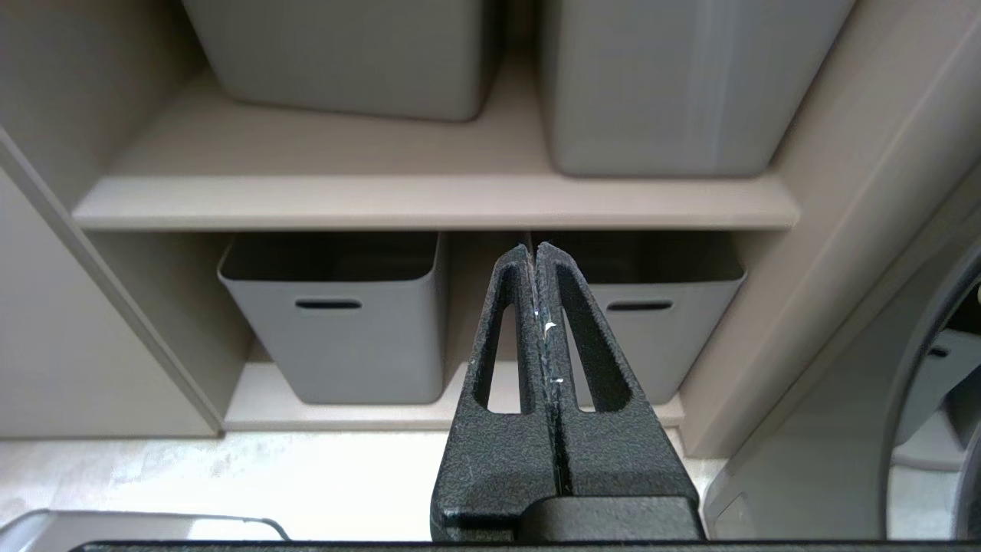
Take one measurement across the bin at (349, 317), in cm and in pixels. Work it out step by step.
True size ≈ 24.5 cm
Edge pixels: (246, 317), (444, 317)
Size in pixels = 444 - 246 = 198 px
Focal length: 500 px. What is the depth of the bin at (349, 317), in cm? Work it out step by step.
Distance from the camera = focal length * true size / size in pixels = 500 * 24.5 / 198 = 61.9 cm
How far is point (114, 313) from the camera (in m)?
0.547
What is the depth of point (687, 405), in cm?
78.5
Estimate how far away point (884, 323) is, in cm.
42.5
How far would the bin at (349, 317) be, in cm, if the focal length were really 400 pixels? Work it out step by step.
Distance from the camera = focal length * true size / size in pixels = 400 * 24.5 / 198 = 49.5 cm
